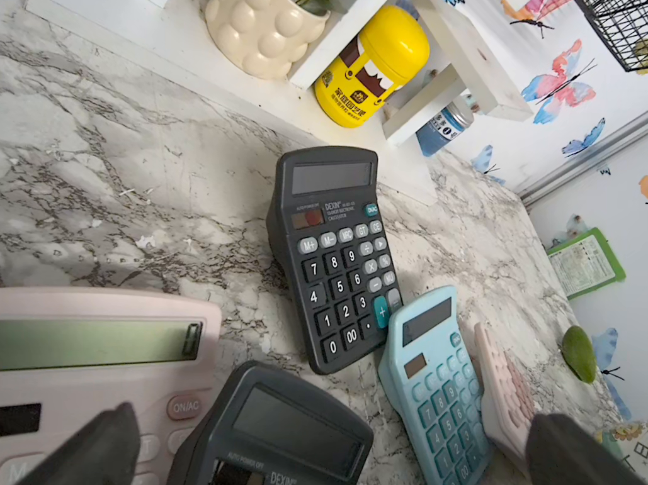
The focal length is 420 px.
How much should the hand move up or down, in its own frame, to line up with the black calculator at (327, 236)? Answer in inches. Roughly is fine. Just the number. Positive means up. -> -3
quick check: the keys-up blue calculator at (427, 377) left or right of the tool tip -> right
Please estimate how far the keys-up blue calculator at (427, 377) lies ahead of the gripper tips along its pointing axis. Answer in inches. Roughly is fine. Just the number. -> 7
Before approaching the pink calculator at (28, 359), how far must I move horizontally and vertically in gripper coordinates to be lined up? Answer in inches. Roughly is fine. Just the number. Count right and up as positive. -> (-5, -2)
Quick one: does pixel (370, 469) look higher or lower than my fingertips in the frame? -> Lower.
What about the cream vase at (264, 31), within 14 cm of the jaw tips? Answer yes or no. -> No.
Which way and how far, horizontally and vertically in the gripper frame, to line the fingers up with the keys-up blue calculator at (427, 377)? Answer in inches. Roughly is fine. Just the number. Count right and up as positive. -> (3, -8)
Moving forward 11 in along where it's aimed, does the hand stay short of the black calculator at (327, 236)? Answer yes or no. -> No.
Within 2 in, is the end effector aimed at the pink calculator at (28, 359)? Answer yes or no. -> No.
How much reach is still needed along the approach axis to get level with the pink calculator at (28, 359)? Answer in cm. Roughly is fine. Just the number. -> 6
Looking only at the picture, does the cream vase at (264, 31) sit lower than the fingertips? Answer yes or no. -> No.
